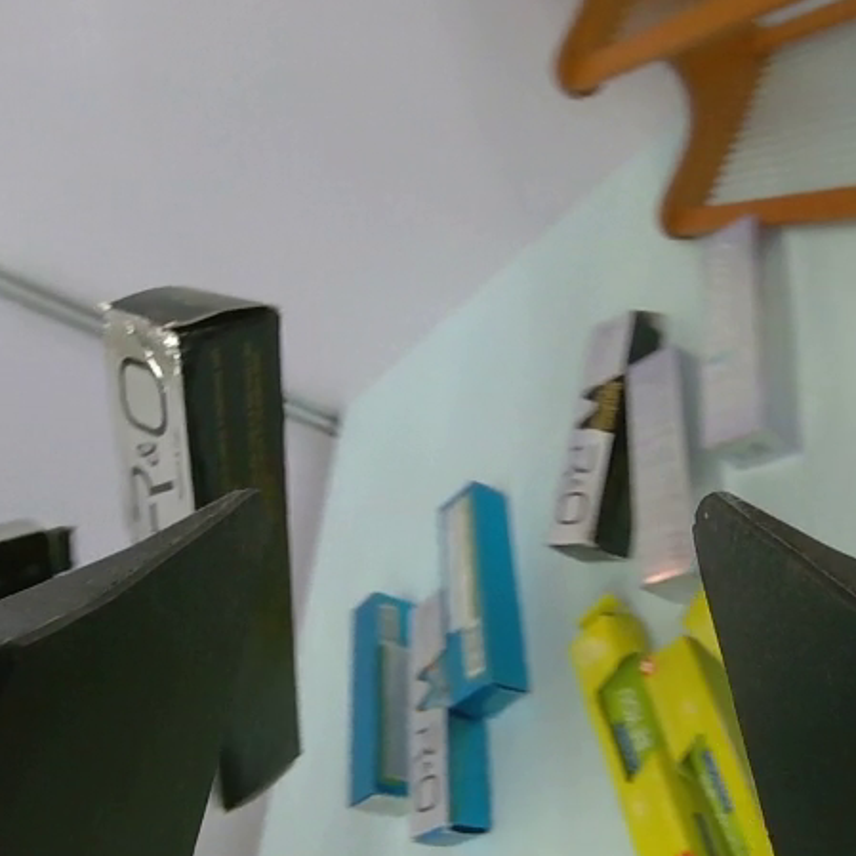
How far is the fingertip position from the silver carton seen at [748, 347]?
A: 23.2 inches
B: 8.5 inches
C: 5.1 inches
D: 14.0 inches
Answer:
D
